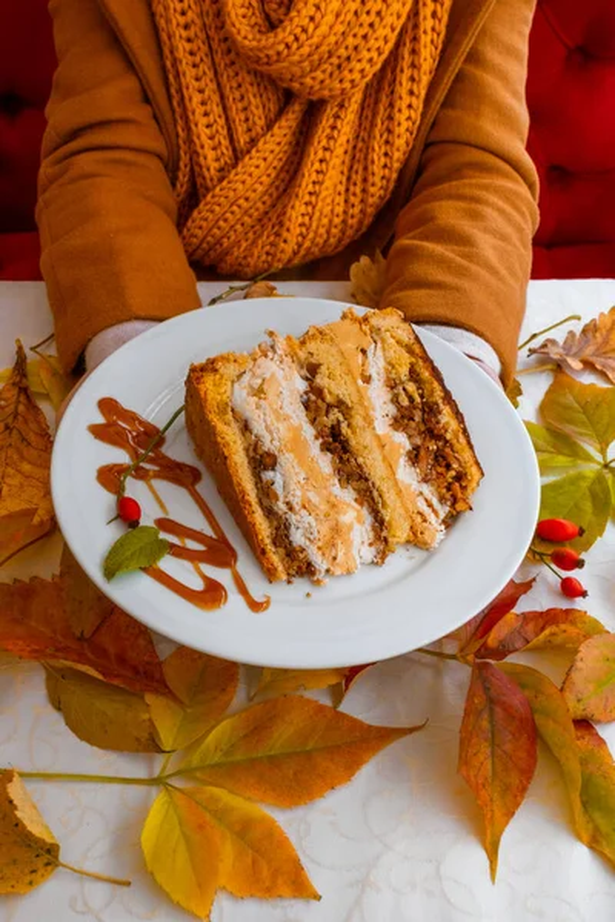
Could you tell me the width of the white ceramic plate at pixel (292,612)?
roughly 9 in
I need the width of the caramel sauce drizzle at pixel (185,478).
roughly 2 in
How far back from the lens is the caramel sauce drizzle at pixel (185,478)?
roughly 25 in
